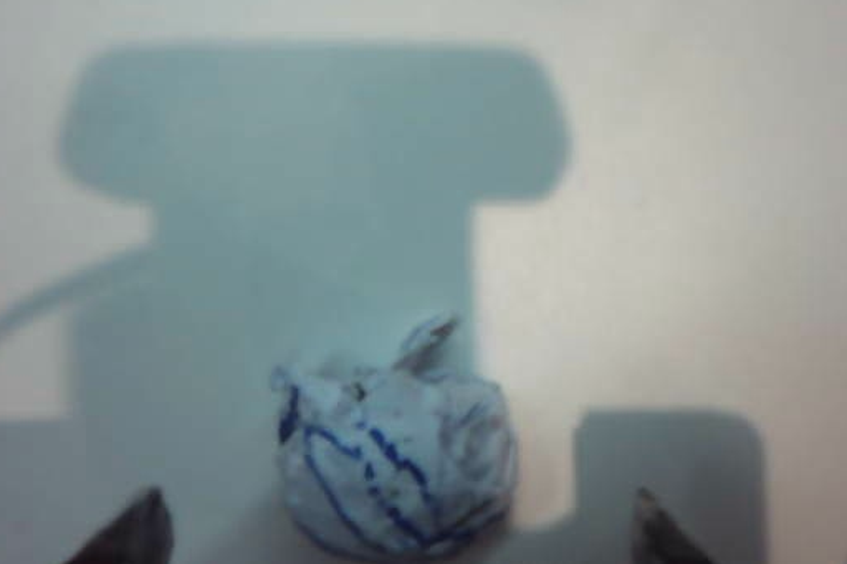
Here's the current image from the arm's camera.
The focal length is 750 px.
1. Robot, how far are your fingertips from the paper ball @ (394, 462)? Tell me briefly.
Looks like 9 mm.
